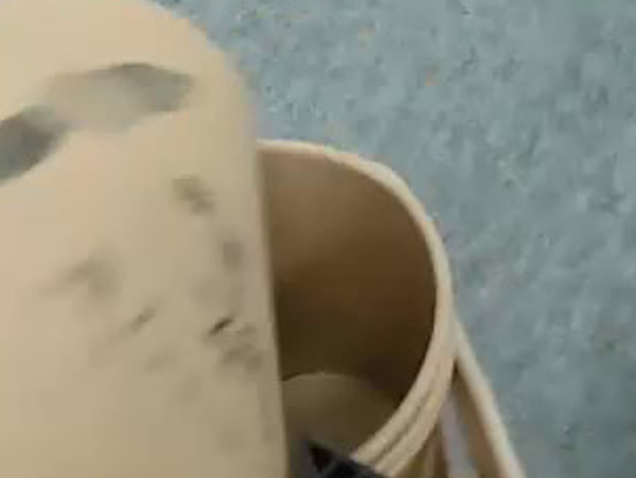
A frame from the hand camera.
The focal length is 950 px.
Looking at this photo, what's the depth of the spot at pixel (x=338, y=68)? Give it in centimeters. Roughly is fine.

Maybe 46 cm.

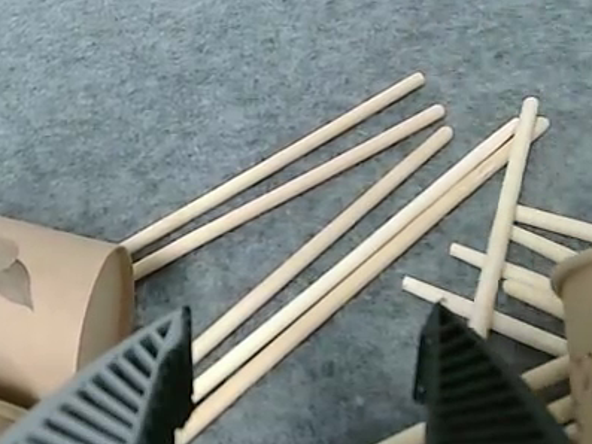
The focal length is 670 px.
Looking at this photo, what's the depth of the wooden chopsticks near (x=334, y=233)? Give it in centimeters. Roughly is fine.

Maybe 23 cm.

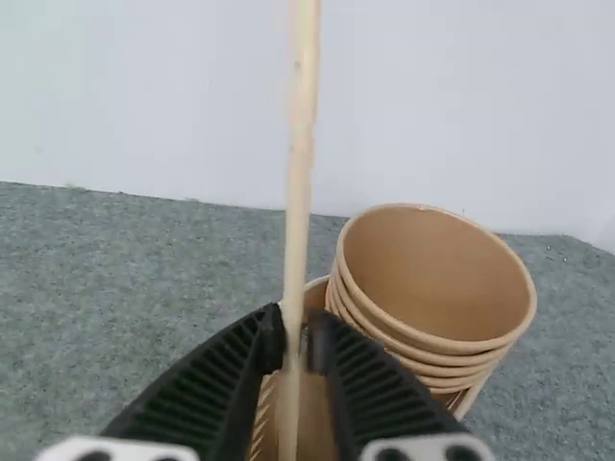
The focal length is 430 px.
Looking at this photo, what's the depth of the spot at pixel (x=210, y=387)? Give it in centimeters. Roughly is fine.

Maybe 9 cm.

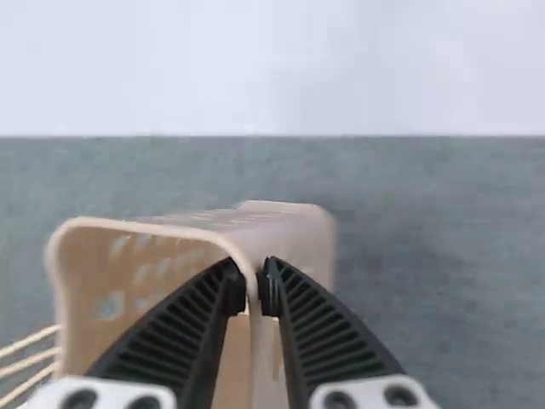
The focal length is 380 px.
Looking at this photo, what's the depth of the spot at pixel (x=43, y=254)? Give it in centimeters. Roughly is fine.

Maybe 38 cm.

